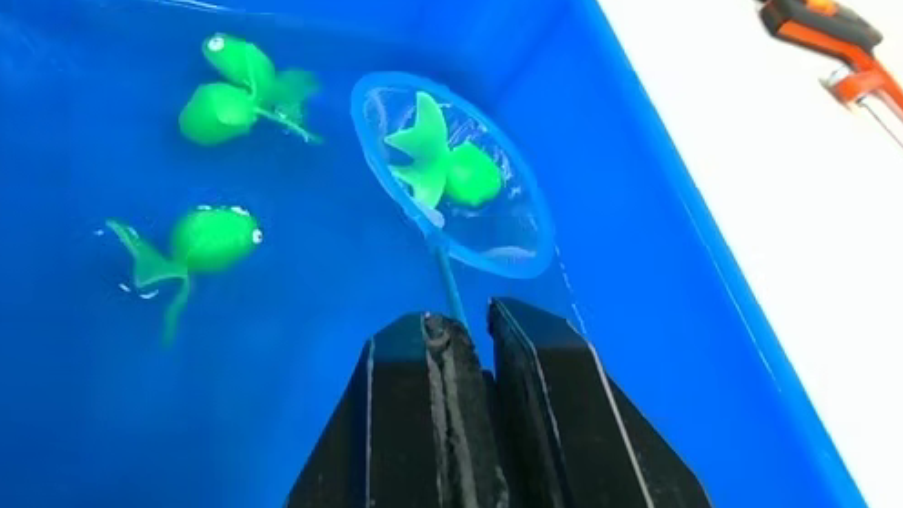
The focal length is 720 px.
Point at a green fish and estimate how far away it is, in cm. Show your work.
Location: (212, 239)
Edges: (134, 283), (256, 222)
Size in the image = sqrt((256 - 134)**2 + (283 - 222)**2) = 136 px
True size ~ 3.3 cm
Depth = focal length * true size / size in the image = 720 * 3.3 / 136 = 17.5 cm
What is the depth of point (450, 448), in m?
0.065
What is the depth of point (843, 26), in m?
0.476
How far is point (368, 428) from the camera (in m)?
0.065
